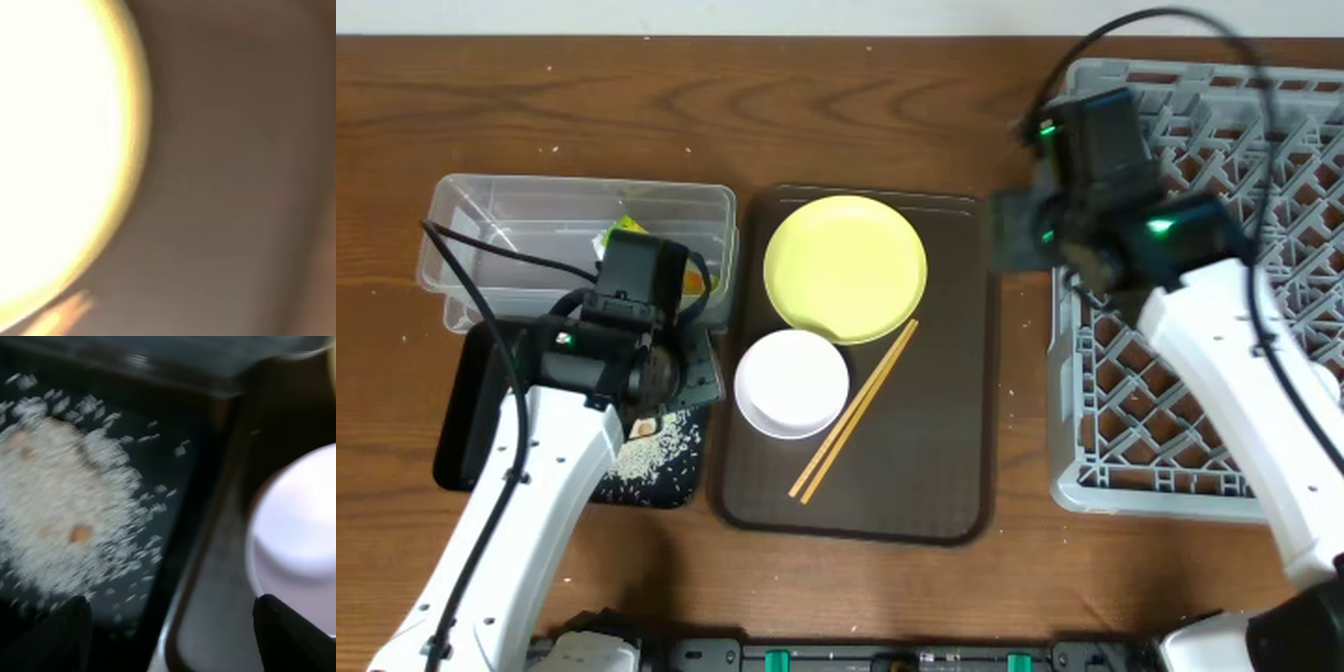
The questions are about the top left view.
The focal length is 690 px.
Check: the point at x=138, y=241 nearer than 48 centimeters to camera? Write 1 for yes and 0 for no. 1
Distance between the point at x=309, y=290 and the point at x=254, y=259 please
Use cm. 2.6
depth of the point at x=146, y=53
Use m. 0.306
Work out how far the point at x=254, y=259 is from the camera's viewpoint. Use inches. 11.4
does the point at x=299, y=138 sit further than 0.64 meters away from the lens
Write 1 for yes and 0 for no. 0
